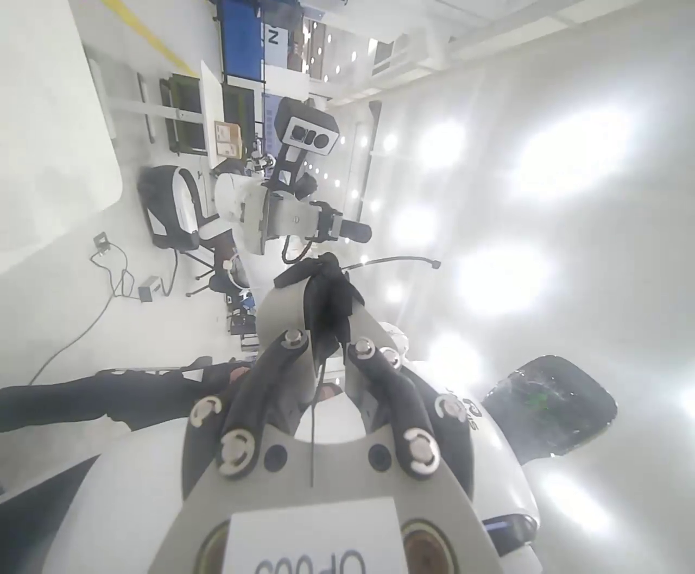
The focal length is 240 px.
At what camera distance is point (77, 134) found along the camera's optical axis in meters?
0.370

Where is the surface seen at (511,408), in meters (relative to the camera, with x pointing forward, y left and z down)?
(0.499, -0.365, 0.254)

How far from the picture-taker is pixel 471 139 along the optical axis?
3.957 meters

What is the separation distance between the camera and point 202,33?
3282 mm

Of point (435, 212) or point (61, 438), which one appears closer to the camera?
point (61, 438)

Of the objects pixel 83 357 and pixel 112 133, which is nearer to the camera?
pixel 83 357

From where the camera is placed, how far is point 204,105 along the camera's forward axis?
1.432 meters

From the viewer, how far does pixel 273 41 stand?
4.487 meters

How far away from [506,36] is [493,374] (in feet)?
16.207

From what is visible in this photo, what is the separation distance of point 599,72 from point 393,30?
3322 mm

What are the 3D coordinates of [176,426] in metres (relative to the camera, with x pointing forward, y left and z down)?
(0.355, 0.232, 0.207)

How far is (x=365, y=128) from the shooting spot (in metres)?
5.899

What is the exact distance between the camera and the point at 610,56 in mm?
2789

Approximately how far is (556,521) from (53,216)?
4844 millimetres

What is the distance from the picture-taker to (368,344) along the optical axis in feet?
0.300

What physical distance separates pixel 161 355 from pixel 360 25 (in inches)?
242.02

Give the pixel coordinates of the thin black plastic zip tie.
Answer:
[405,258]
